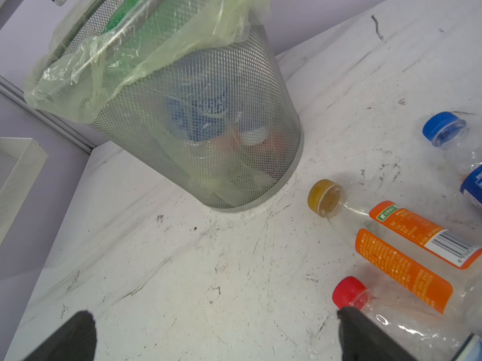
Q: Suppose the bottle seen at [445, 269] is slid to the left in the camera's view while the gripper stays still. Relative to the gripper, is the bottle seen at [445, 269] moving toward it or away from it?
A: toward it
Q: Which side of the barcode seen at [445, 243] do I nudge, left or right, so it ends up farther from the middle of the image?
A: left
Q: Which half of the photo would you search to find the barcode, right or left?
A: right
